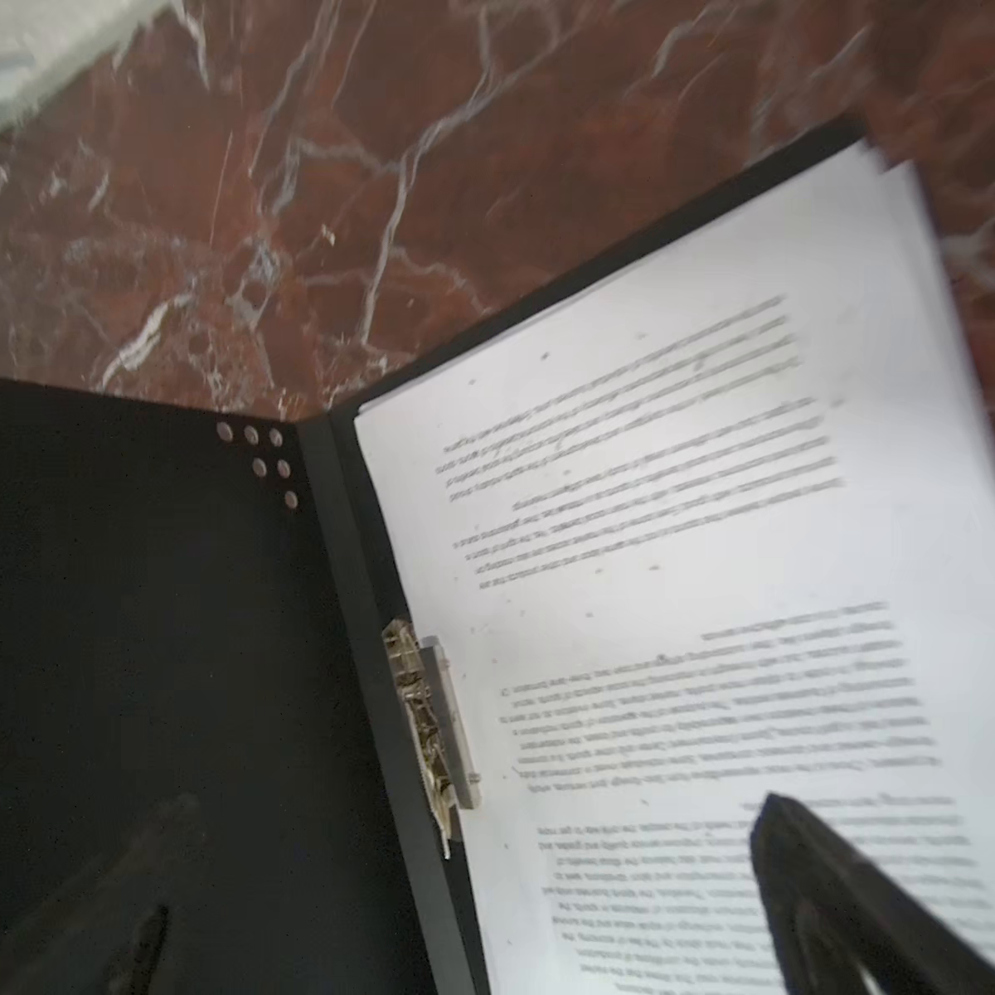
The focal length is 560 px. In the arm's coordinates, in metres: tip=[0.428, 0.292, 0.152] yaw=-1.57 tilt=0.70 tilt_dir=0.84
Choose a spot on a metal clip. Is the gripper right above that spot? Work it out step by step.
Metal clip: at (429, 724)
Going straight down, the gripper lands at: (659, 637)
Error right in the picture ≈ -0.105 m
Error up in the picture ≈ -0.051 m
Picture right, in the arm's axes = (cos(yaw), sin(yaw)) = (cos(-1.57), sin(-1.57)) = (0.001, -1.000)
Picture up, in the arm's axes = (-sin(yaw), cos(yaw)) = (1.000, 0.001)
Move = error right * picture right + error up * picture up = -0.105 * (0.001, -1.000) + (-0.051) * (1.000, 0.001) = (-0.051, 0.105) m
New position = tip + move = (0.428, 0.292) + (-0.051, 0.105) = (0.377, 0.397) m
Length of the move = sqrt((-0.051)^2 + 0.105^2) = 0.117 m
Lined up (within 0.02 m)? 0.117 >= 0.02, so no
